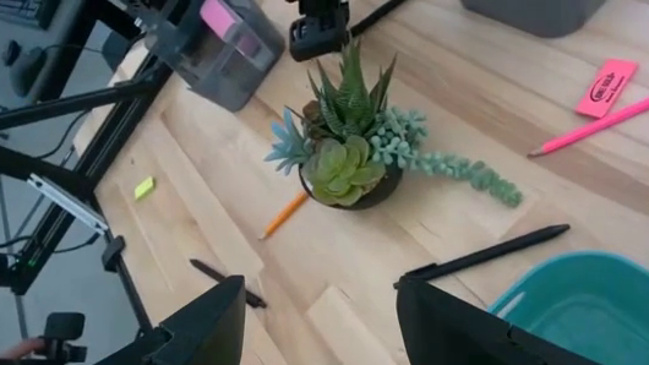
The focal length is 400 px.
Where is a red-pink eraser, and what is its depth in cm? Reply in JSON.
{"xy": [616, 72], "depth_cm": 30.9}
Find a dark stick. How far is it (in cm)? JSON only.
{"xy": [255, 300], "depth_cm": 45.9}
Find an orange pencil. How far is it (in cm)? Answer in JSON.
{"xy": [284, 214], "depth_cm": 46.7}
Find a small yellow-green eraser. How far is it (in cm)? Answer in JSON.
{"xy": [146, 188], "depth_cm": 64.5}
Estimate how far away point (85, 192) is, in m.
0.74
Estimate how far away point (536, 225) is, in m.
0.32
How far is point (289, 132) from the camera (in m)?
0.37
